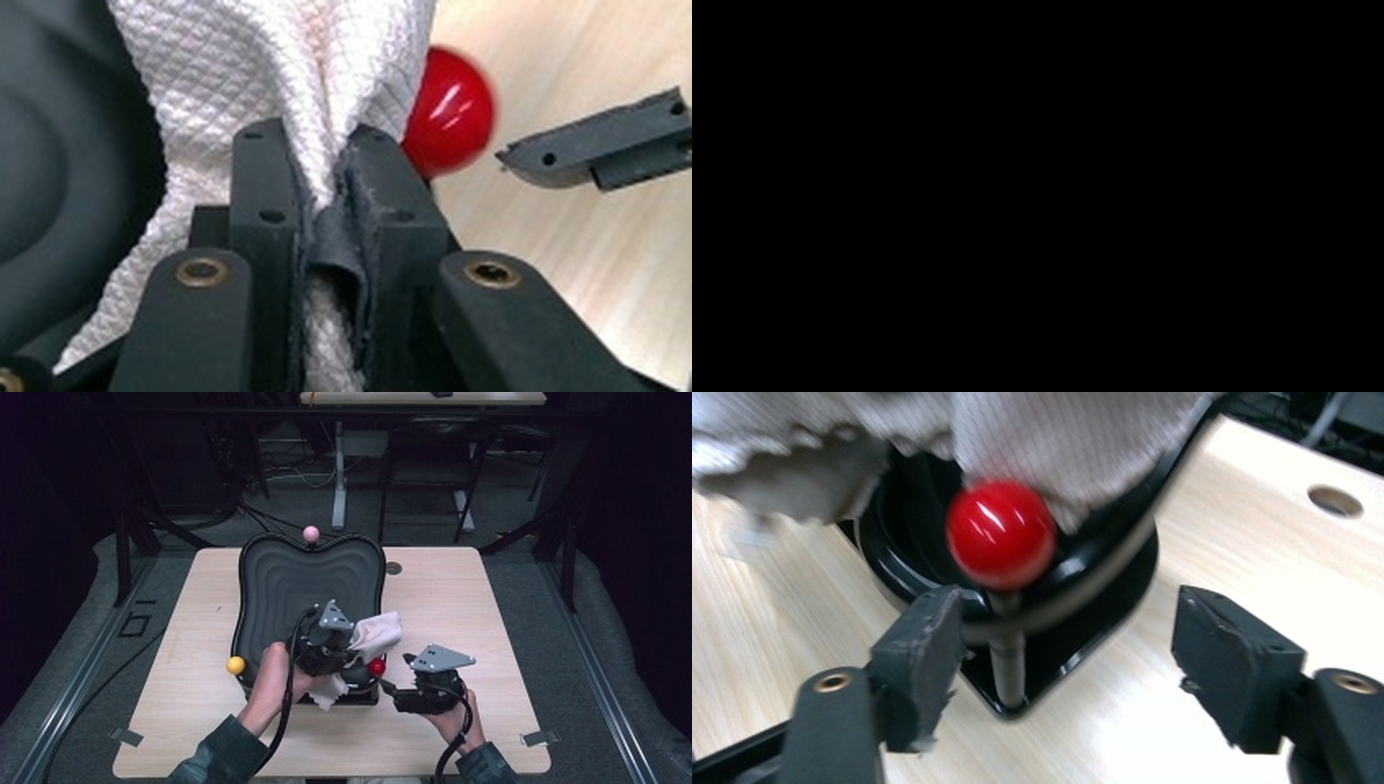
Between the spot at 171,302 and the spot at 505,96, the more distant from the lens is the spot at 505,96.
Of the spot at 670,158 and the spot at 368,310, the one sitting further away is the spot at 670,158.
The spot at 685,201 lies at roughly 31.3 centimetres from the camera.
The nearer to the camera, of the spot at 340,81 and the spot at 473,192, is the spot at 340,81.
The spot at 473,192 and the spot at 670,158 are 15.8 centimetres apart.
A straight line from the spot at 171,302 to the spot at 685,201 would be 29.9 centimetres long.
